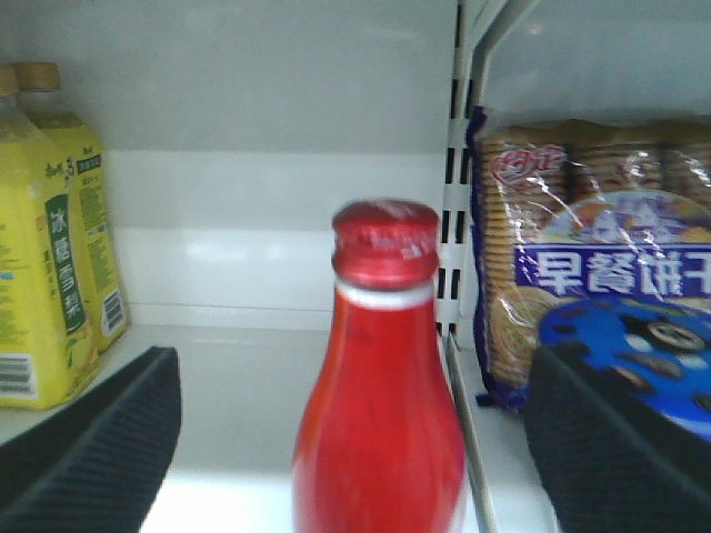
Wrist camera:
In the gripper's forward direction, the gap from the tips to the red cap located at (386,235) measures 1.0 in.
